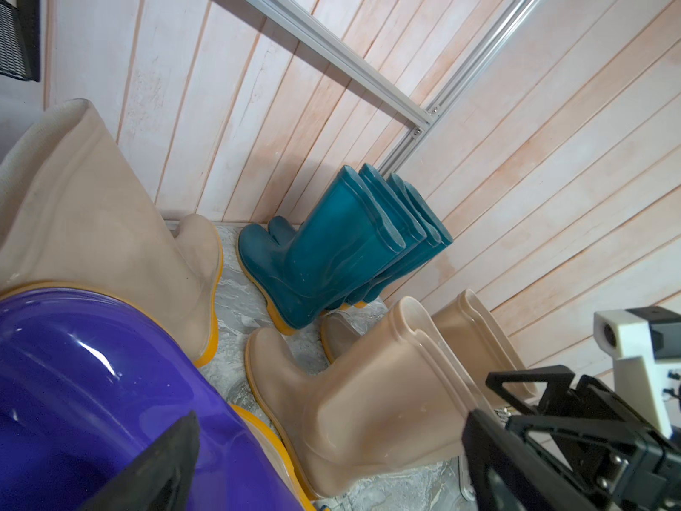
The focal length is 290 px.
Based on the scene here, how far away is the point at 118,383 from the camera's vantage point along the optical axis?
0.17 meters

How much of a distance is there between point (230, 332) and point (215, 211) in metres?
0.26

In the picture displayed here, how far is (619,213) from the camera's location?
568mm

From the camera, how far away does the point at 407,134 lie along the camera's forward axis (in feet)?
2.52

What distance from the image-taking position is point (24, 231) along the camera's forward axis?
162 mm

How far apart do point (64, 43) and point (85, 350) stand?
34.0cm

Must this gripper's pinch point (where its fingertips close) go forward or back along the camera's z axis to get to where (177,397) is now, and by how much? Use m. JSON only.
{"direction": "forward", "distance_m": 0.101}

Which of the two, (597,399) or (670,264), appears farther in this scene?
(670,264)

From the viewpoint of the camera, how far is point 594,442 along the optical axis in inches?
8.41

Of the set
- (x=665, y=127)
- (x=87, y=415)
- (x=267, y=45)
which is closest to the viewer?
(x=87, y=415)

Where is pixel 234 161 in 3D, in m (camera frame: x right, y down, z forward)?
(-0.202, -0.165, 0.536)

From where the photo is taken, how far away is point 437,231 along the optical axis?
22.33 inches

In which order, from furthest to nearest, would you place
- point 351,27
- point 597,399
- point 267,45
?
1. point 351,27
2. point 267,45
3. point 597,399

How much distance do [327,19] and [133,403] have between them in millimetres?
523

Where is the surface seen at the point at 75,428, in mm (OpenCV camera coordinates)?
(-164, 100, 169)

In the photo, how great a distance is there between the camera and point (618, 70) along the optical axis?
559 mm

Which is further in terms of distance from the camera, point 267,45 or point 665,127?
point 665,127

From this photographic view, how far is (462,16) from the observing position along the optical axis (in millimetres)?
587

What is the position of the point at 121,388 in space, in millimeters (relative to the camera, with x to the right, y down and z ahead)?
(-136, 77, 171)

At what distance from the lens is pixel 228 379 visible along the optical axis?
41.2 cm

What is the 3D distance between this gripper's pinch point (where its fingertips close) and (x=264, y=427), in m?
0.27

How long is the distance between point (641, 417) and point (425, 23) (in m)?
0.62

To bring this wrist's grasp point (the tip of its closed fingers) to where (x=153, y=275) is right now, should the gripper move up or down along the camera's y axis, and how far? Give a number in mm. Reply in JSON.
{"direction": "up", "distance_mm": 34}

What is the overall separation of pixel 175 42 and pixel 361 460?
1.756 ft

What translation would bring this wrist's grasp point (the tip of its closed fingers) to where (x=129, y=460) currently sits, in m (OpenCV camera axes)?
(-0.131, 0.069, 0.079)

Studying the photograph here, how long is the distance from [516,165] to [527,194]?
2.60 inches

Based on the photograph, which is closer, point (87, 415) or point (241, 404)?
point (87, 415)
